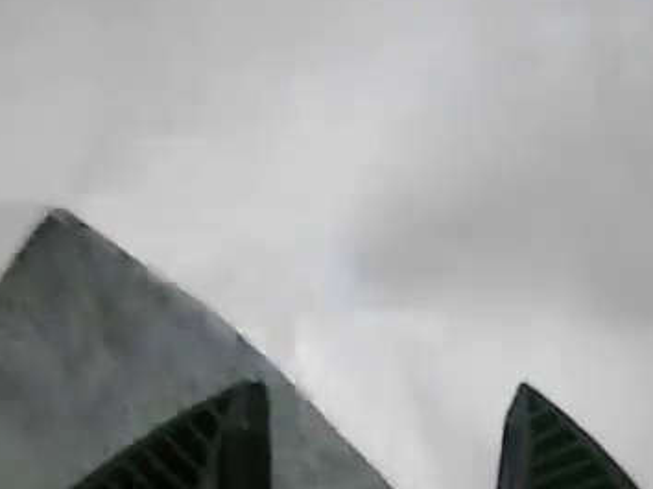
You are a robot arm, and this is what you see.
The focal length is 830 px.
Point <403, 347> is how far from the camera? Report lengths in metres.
Point <403, 347> has a depth from the camera of 0.178 m.
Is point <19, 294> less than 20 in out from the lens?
yes
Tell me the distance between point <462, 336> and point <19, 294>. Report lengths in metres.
A string stretched from point <462, 336> to point <19, 294> would measure 0.094 m.
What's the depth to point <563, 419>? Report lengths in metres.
Point <563, 419> lies at roughly 0.115 m from the camera.
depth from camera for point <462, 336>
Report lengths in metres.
In this image, the depth of point <462, 336> is roughly 0.176 m.
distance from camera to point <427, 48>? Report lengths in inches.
From the viewpoint of this photo, point <427, 48> is 5.6 in away.
